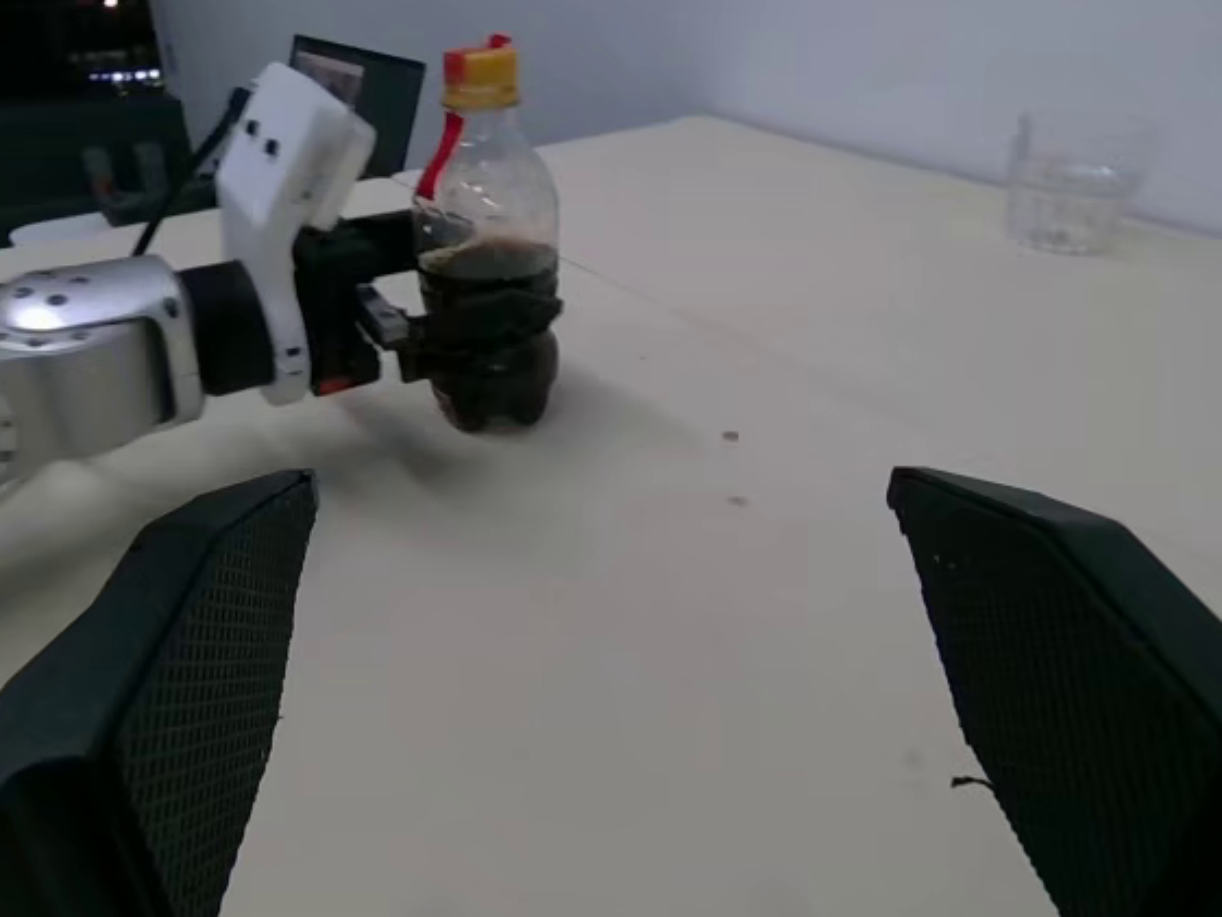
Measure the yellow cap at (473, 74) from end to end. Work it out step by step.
Physical span ~ 2.8 cm
Edges: (446, 76), (517, 72)
Apparent span = sqrt((517 - 446)**2 + (76 - 72)**2) = 71 px
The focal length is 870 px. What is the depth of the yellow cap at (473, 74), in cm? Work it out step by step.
Depth = focal length * physical span / apparent span = 870 * 2.8 / 71 = 34.3 cm
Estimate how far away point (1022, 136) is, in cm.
60.1
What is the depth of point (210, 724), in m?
0.07
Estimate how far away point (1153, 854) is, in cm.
6.2
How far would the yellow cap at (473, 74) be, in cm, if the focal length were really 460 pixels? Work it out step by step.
Depth = focal length * physical span / apparent span = 460 * 2.8 / 71 = 18.1 cm
